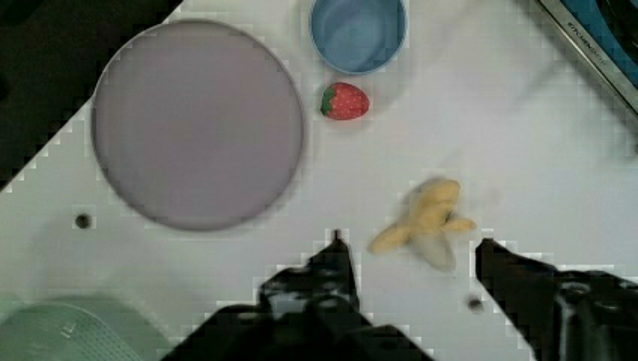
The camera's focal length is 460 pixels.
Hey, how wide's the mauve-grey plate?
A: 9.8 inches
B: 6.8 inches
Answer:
A
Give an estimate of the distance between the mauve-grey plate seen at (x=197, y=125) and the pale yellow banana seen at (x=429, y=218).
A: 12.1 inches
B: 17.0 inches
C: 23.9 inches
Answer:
A
